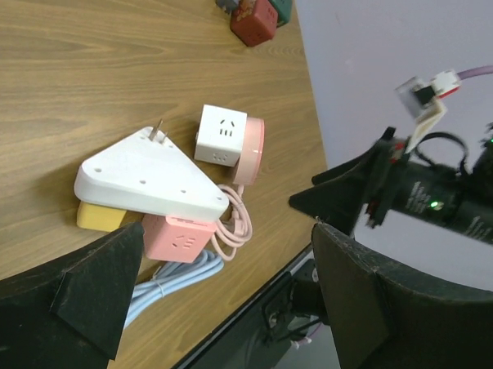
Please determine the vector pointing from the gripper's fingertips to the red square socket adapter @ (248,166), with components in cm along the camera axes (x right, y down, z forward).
(1.7, -5.3, 28.4)
